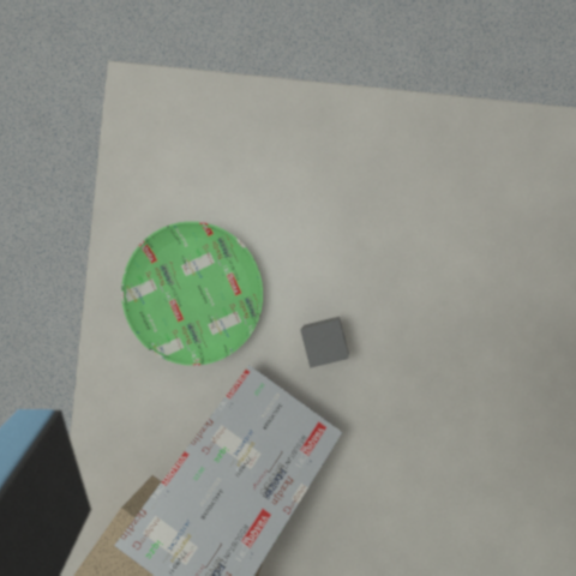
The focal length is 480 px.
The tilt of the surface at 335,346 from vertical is 90°.
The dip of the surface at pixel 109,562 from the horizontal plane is 0°.
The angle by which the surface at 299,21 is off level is 0°.
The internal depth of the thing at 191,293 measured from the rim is 1.1 cm.
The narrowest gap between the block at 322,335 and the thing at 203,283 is 4.1 cm.
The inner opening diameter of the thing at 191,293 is 13.2 cm.
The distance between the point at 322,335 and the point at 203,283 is 12.9 cm.
